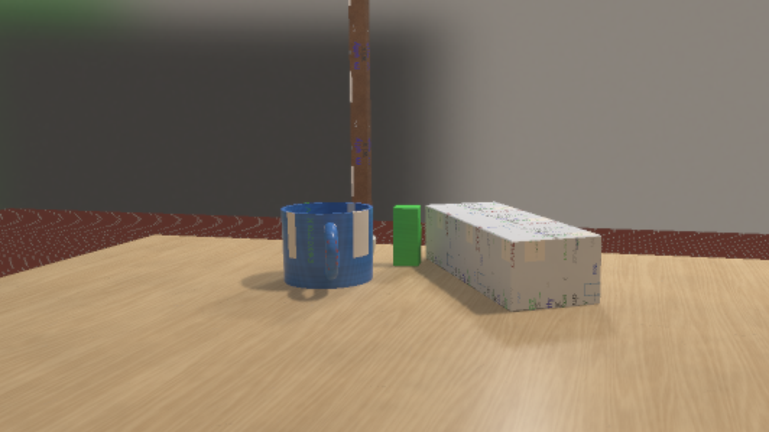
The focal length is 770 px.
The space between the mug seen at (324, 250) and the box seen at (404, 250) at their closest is 33 mm.
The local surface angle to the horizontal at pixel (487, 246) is 90°.
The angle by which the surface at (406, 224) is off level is 90°.
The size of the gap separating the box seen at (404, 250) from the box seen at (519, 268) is 10 mm.
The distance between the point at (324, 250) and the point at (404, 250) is 105 mm.
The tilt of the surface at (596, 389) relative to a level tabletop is 0°.
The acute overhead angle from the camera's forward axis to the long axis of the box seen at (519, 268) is 14°.
